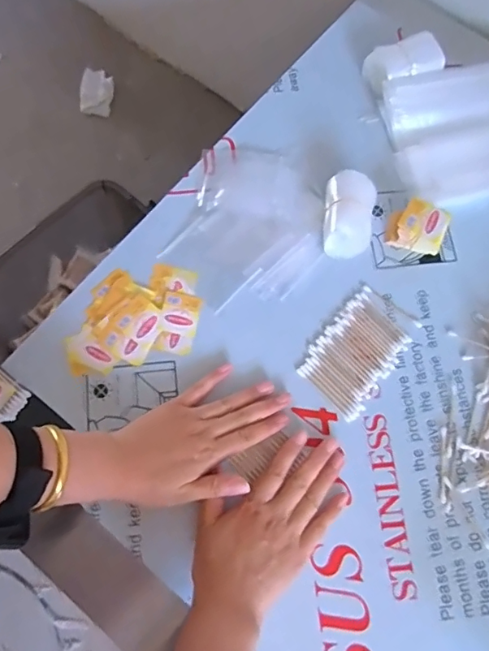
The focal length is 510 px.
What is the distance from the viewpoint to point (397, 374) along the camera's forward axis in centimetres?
51.1

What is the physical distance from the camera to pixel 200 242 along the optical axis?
546 mm

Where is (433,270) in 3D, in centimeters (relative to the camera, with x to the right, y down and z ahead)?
(20.4, -5.9, 54.9)

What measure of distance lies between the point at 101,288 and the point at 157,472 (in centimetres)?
20.6

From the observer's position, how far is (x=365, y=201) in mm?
534

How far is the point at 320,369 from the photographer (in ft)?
1.67

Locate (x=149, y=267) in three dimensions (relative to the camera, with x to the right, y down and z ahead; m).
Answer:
(-0.103, -0.063, 0.549)

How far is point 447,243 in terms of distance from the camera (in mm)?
555

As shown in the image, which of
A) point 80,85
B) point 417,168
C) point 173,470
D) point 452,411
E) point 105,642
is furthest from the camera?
point 80,85

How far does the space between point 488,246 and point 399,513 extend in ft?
0.99

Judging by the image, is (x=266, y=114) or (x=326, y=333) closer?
(x=326, y=333)

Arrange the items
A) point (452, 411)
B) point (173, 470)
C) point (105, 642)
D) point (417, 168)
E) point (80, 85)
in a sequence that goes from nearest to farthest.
point (173, 470), point (452, 411), point (417, 168), point (105, 642), point (80, 85)

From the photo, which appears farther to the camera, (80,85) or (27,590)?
(80,85)

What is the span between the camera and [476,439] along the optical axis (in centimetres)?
49.3

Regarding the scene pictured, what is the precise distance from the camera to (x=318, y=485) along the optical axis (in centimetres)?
46.6

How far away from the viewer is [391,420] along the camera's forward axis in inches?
19.69

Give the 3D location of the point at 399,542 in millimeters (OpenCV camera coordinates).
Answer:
(143, 200, 468)

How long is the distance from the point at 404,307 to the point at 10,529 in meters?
0.42

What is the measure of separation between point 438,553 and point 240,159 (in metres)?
0.45

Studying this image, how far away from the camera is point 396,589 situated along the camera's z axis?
458mm

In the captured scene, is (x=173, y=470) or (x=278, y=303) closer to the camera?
(x=173, y=470)

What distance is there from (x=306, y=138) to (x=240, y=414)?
333 millimetres

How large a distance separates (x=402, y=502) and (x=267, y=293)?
0.795 feet
